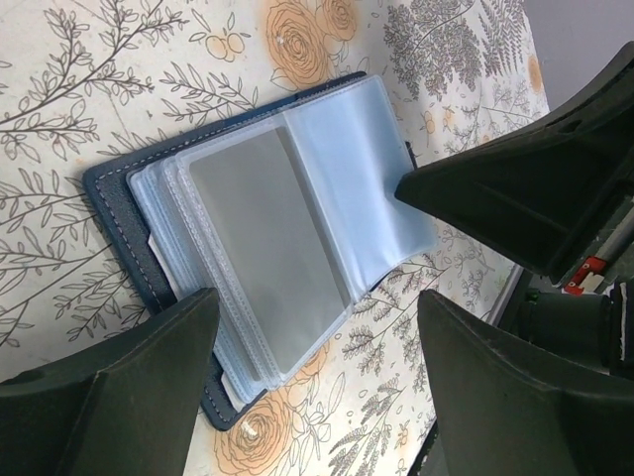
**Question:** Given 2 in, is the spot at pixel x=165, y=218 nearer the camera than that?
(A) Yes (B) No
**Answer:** B

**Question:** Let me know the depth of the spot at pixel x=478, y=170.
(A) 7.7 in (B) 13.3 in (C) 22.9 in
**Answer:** A

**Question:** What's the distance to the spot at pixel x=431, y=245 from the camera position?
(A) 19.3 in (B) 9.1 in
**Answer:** B

